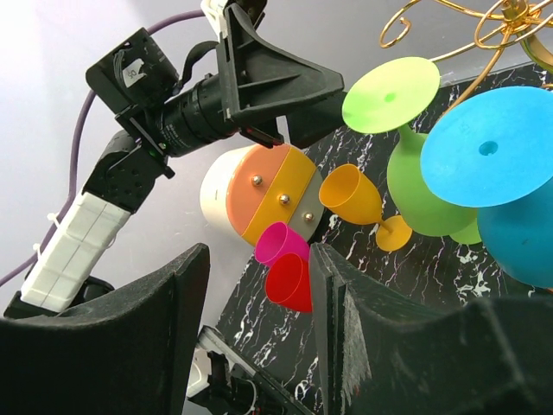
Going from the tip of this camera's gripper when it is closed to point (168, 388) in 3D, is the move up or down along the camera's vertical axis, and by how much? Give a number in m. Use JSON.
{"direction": "down", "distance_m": 0.029}

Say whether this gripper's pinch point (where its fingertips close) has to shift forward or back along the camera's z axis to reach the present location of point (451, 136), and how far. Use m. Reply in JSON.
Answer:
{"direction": "forward", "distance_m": 0.056}

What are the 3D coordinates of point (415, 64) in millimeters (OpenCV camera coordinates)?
(104, -110, 254)

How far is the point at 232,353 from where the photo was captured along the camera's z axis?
79.5cm

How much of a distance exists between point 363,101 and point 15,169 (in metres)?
0.734

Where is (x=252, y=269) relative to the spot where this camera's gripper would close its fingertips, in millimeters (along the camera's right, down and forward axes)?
(-58, 141, 771)

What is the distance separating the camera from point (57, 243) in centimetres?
37.0

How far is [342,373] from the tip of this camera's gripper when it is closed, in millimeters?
72

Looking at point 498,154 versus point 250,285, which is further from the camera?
point 250,285

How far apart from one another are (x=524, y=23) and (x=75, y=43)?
82.0cm

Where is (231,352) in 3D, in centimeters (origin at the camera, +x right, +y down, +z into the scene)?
(-10.9, 33.5, 80.3)

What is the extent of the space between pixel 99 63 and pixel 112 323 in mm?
299

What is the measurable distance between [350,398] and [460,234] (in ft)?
1.701

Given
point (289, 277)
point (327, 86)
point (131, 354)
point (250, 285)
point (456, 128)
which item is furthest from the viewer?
point (250, 285)

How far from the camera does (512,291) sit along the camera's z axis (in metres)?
0.437

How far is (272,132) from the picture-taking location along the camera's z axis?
30.2cm

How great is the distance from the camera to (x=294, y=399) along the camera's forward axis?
1.961 feet

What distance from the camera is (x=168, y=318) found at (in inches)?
3.49

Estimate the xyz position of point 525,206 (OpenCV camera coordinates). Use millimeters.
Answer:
(161, -3, 218)

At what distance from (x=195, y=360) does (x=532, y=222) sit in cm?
55.6

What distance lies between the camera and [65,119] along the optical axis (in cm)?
72.9

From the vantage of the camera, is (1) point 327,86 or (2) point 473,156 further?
(1) point 327,86

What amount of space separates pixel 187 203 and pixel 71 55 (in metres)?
0.412

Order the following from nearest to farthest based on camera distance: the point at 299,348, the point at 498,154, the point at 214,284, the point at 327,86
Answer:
the point at 498,154 < the point at 327,86 < the point at 299,348 < the point at 214,284

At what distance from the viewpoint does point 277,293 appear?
546mm

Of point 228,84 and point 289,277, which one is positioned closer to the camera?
point 228,84

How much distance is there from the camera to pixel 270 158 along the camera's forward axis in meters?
0.700
